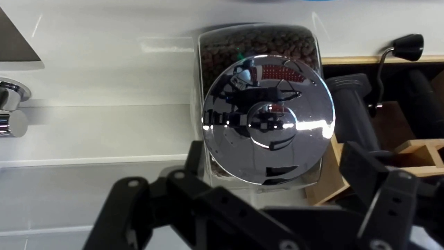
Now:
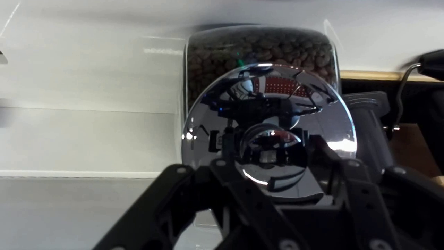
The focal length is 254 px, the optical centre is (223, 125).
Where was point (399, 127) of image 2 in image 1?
[381, 105]
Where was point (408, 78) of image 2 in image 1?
[385, 61]
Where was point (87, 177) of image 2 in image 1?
[117, 161]
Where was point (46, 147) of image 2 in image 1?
[80, 137]
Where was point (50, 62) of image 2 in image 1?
[82, 65]
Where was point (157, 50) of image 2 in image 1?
[172, 49]
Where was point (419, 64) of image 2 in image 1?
[392, 48]
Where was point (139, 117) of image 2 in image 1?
[156, 109]
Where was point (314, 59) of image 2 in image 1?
[300, 49]
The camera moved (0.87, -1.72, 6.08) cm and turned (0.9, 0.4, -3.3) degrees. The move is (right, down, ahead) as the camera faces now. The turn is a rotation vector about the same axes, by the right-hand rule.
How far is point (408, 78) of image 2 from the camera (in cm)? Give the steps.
Same point in image 1: (385, 61)
Lens distortion: small
Corrected for the turn = (385, 61) rotated by (-0.9, -0.4, 3.3) degrees = (385, 75)
Disparity in x = 385 - 408 = -23 px
Pixels from centre = 385 - 223 = 162 px
Depth = (focal length · move right - pixels from centre · move ahead) / disparity = (254 · 0.87 - 162 · 6.08) / (-23) = (220.98 - 984.96) / (-23) = -763.98 / (-23) = 33.2 cm
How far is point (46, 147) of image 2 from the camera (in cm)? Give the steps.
Same point in image 1: (80, 137)
Lens distortion: small
Corrected for the turn = (80, 137) rotated by (-0.9, -0.4, 3.3) degrees = (77, 133)
Disparity in x = 77 - 46 = 31 px
Pixels from centre = 77 - 223 = -146 px
Depth = (focal length · move right - pixels from centre · move ahead) / disparity = (254 · 0.87 - (-146) · 6.08) / 31 = (220.98 - (-887.68)) / 31 = 1108.66 / 31 = 35.8 cm
